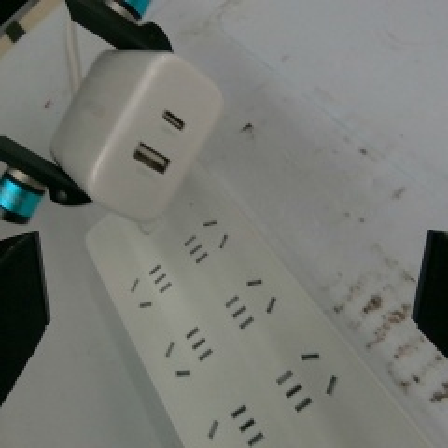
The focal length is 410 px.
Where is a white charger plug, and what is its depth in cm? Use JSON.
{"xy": [144, 111], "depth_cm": 11.1}
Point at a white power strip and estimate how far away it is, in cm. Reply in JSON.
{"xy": [262, 379], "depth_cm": 17.6}
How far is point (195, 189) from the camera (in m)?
0.231
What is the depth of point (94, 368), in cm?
24.8
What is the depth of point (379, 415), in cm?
15.3
